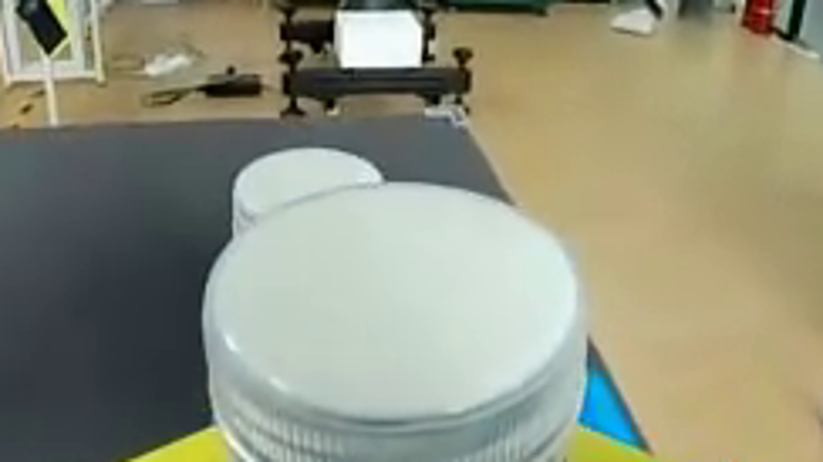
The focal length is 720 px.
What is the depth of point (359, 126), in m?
0.688
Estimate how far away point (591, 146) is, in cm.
247.9
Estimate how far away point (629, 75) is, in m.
3.125
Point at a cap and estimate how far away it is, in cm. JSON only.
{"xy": [396, 325], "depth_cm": 7.4}
